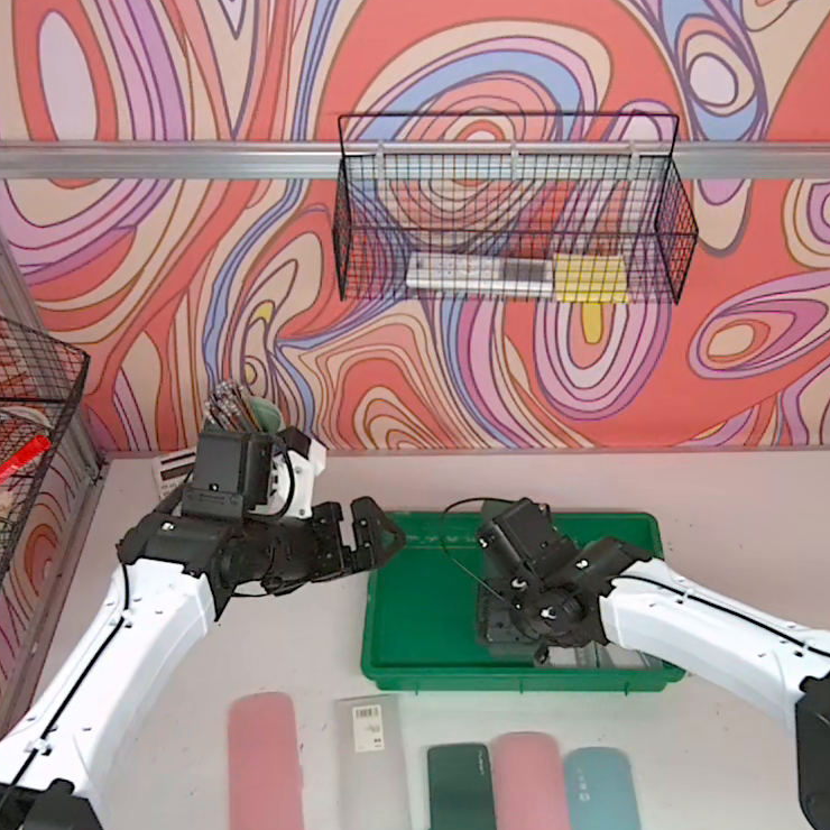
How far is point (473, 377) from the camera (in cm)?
117.3
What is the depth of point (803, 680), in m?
0.52
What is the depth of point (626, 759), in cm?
92.0
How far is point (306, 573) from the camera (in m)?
0.74
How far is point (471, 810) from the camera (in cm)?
86.9
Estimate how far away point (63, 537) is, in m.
1.19
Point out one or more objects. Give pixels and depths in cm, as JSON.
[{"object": "clear rectangular pencil case", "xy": [372, 761], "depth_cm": 91.4}, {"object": "clear box in back basket", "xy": [468, 275], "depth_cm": 83.5}, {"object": "pink pencil case", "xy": [265, 787], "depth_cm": 90.3}, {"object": "yellow box in back basket", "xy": [606, 278], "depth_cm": 93.8}]
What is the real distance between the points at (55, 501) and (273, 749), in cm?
52.6
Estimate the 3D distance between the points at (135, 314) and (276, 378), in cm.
20.1
